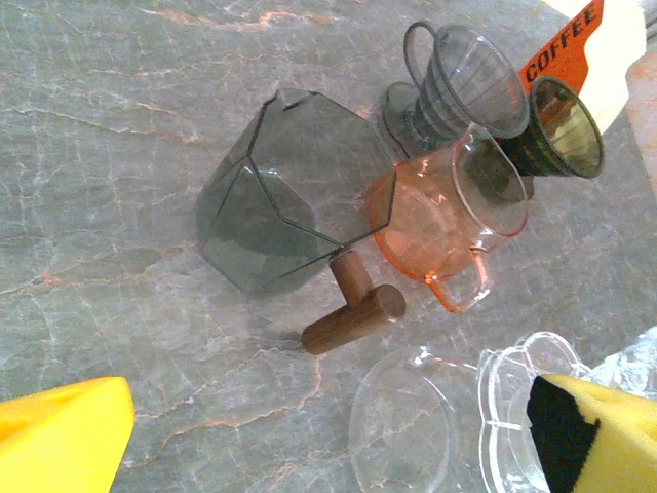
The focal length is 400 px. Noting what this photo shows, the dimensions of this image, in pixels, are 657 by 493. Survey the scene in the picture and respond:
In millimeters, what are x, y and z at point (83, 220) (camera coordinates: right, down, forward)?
(-134, -15, 224)

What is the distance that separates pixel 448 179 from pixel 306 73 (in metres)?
0.162

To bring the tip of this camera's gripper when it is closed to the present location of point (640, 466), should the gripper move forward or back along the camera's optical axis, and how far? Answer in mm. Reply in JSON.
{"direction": "back", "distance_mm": 32}

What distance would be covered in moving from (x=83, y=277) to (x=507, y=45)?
1.890 feet

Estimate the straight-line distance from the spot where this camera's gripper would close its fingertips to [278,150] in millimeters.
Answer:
125

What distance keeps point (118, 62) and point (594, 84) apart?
45.3 cm

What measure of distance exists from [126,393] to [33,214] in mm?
170

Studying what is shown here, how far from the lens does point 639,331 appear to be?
18.91 inches

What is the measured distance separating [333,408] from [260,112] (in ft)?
0.614

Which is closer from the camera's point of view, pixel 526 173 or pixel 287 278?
pixel 287 278

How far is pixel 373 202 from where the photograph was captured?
8.10 inches

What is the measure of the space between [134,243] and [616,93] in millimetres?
495

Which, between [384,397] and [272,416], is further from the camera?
[384,397]

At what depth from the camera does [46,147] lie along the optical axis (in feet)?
0.744

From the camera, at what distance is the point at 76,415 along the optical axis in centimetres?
7.6

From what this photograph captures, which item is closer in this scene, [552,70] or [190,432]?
[190,432]

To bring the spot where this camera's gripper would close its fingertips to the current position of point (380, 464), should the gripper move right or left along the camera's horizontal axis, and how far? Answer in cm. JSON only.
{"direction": "right", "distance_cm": 3.7}

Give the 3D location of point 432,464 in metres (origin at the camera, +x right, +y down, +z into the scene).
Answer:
(0.078, 0.155, 0.286)

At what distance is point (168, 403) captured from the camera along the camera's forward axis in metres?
0.218

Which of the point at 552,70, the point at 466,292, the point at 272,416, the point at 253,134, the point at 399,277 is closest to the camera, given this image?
the point at 253,134

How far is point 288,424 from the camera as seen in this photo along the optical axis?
0.246 m

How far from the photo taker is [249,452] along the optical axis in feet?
0.754

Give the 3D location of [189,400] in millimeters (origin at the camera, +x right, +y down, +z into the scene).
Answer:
(-74, 85, 223)

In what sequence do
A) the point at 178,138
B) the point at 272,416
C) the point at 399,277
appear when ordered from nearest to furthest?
the point at 272,416, the point at 178,138, the point at 399,277

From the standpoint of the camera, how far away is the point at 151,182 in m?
0.250

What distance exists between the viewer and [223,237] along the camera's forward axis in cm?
22.3

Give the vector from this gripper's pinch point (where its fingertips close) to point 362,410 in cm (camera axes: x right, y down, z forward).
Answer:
(2.5, 7.5, 17.8)
